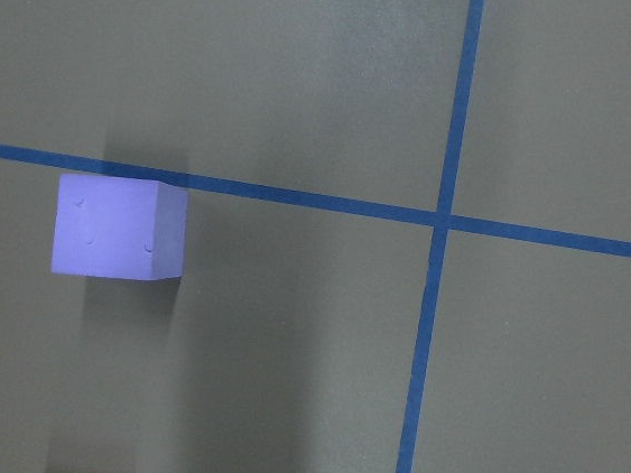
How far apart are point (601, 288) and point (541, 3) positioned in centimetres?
20.5

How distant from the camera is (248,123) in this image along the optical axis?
0.370m

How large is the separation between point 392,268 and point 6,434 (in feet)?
0.984

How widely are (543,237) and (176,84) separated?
0.282 metres

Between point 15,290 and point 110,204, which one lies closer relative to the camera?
point 110,204

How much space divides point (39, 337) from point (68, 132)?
14.9 cm

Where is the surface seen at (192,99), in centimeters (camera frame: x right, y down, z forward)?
(-8.9, -9.9, 37.2)

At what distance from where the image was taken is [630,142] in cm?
35.9

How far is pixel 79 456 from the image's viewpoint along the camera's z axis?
0.370 meters

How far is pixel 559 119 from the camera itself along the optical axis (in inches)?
14.21

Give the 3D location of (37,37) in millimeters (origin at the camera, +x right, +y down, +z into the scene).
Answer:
(-203, -146, 377)

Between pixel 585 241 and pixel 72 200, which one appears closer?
pixel 72 200

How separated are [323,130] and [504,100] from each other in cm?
13.0

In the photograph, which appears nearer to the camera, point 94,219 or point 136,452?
point 94,219

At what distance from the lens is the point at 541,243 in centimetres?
36.0

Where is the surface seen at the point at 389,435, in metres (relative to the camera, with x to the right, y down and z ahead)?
(0.052, 0.139, 0.362)

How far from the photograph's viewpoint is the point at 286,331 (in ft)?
1.201

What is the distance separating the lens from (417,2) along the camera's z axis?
0.367 meters

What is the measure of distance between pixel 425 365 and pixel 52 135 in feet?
1.031

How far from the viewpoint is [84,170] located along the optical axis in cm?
37.3

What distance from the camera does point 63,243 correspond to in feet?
1.026
